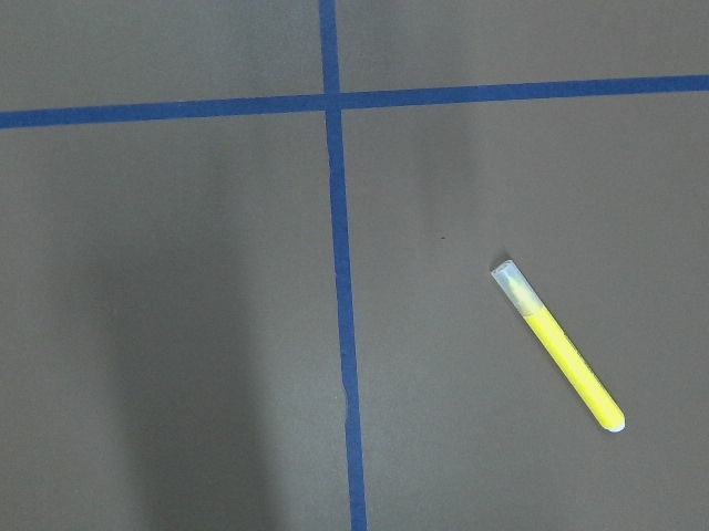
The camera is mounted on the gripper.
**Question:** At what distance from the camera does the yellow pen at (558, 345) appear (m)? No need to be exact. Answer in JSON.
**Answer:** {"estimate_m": 0.33}

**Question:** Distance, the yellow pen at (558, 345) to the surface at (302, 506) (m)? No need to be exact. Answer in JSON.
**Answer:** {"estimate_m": 0.20}

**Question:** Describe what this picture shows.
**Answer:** A slim yellow tube-like object with a pale, clear-looking end lies on a plain gray surface crossed by two blue lines.

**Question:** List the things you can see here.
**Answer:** A slim yellow object with a pale end, a gray surface, and blue lines.

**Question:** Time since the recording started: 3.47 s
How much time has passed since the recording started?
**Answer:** 3.47 s have passed since the recording started.

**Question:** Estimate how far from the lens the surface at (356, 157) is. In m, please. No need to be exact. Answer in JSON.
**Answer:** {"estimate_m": 0.33}

